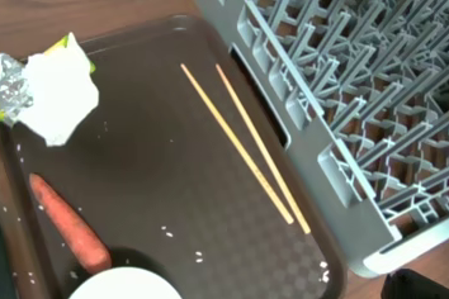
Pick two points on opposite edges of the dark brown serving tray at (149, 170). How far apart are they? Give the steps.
Actual span ≈ 29.7 cm
Edge pixels: (41, 263), (277, 138)
Span in the image = √((277 − 41)² + (263 − 138)²) = 267 px
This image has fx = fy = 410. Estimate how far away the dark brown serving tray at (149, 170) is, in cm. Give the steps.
Depth = focal length × actual span ÷ span in the image = 410 × 29.7 ÷ 267 = 45.6 cm
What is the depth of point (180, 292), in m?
0.425
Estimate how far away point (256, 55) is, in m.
0.489
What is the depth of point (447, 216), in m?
0.474
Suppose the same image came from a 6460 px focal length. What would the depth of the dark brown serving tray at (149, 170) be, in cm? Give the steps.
Depth = focal length × actual span ÷ span in the image = 6460 × 29.7 ÷ 267 = 718.6 cm
